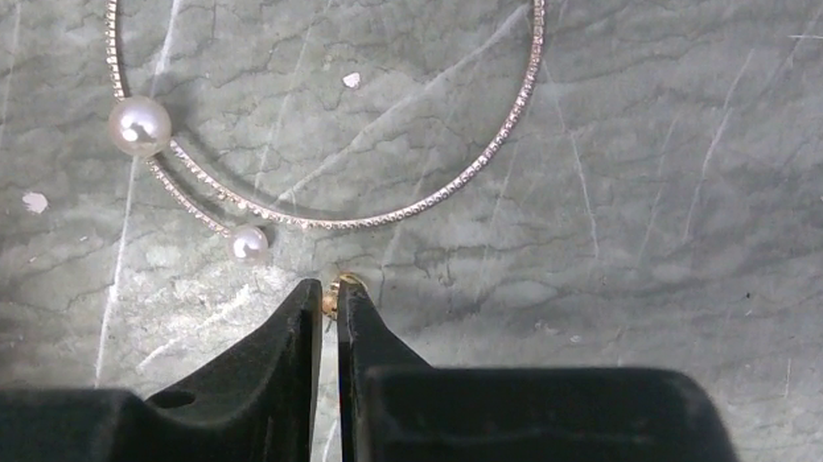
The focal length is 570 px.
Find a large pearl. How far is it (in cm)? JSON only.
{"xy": [138, 116], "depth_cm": 14.2}
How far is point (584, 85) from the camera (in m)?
0.14
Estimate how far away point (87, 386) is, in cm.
18.7
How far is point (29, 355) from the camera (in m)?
0.18
